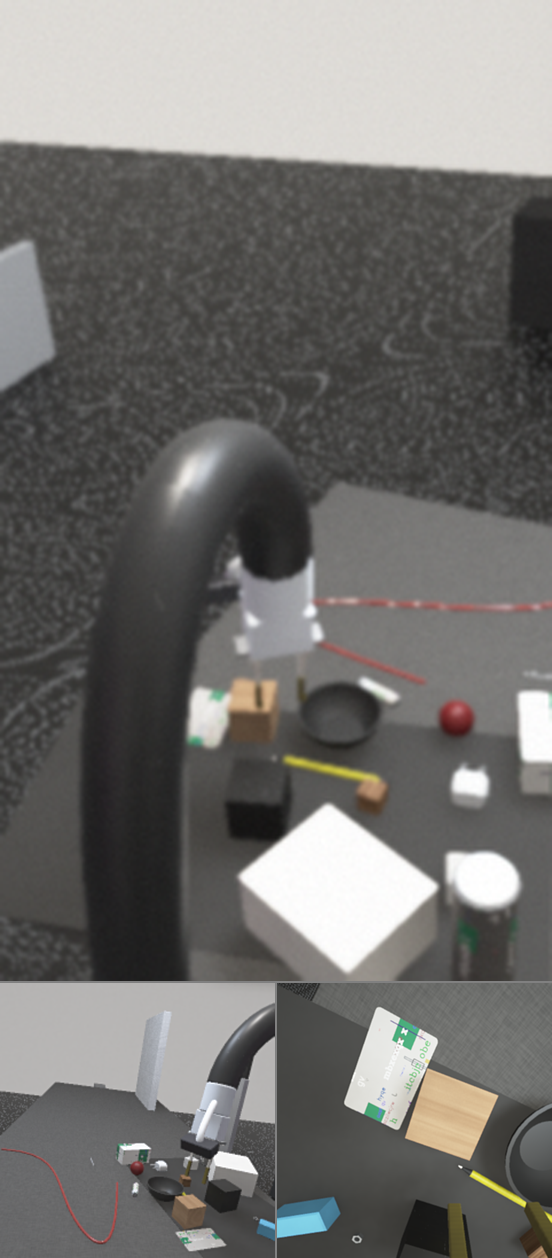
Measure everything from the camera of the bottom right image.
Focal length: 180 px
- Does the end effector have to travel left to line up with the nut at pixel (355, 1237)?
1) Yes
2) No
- 1
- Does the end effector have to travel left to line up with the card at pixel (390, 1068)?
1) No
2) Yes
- 2
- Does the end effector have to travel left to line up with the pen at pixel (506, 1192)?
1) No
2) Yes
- 1
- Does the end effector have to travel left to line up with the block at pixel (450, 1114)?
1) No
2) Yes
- 2
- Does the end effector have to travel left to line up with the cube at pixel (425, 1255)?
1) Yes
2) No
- 1
